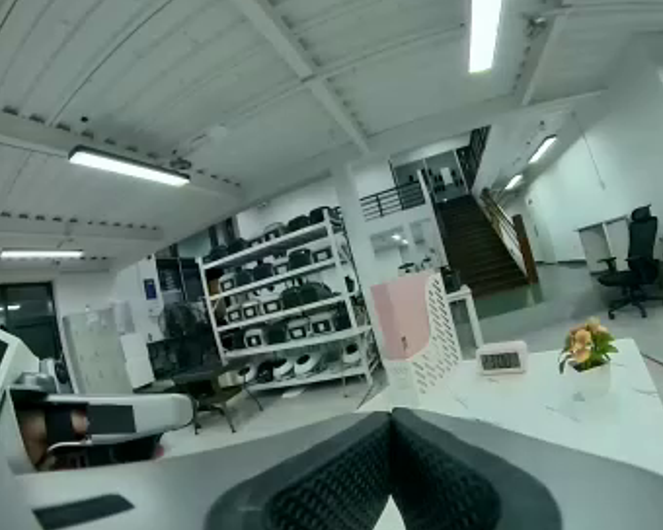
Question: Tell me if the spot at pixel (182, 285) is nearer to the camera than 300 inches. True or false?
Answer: true

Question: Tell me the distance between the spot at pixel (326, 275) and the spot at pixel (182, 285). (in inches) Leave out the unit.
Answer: 111.1

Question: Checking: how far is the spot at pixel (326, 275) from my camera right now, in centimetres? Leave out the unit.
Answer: 360.5

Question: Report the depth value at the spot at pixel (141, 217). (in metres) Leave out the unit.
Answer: 3.888

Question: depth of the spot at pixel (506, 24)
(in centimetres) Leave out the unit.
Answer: 172.7

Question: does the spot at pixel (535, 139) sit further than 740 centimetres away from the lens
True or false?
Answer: false

